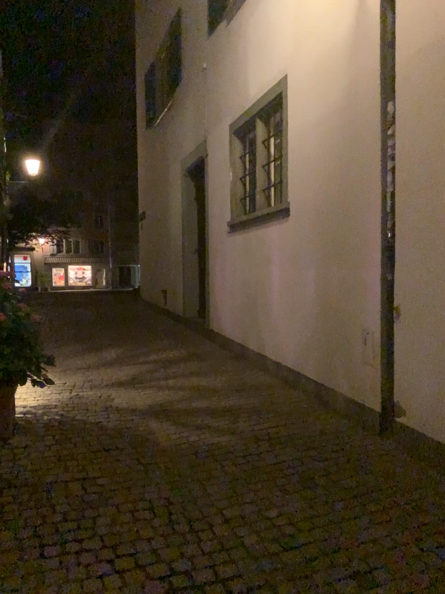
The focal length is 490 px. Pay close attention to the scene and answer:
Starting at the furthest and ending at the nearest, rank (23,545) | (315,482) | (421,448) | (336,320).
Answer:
(336,320) → (421,448) → (315,482) → (23,545)

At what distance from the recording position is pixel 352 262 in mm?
4070

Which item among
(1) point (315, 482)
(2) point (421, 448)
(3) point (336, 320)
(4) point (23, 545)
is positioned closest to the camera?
(4) point (23, 545)

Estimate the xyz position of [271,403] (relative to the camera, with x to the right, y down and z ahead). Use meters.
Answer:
(0.46, 1.04, 4.55)

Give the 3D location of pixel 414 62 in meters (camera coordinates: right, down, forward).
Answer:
(1.27, -1.49, 3.24)

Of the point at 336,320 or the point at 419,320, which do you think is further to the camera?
the point at 336,320

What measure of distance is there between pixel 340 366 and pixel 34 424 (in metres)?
2.58

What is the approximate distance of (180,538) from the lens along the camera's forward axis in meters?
2.50

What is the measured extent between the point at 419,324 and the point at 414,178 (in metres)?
0.98

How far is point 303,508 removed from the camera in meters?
2.76

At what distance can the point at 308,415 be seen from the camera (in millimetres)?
4195

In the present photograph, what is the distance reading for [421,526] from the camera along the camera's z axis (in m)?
2.53

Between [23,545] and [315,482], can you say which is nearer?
[23,545]

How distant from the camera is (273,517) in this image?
2.68 m

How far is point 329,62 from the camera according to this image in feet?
14.2

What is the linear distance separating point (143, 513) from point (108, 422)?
147 centimetres

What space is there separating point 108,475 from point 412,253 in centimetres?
250

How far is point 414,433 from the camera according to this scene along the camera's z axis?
11.1 ft

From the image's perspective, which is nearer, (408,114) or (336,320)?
(408,114)

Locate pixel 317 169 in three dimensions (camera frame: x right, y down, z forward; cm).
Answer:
(88, -112, 456)

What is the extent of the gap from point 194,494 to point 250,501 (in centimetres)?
34

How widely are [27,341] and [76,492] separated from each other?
56.0 inches

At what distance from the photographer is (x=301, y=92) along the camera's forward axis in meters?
4.84
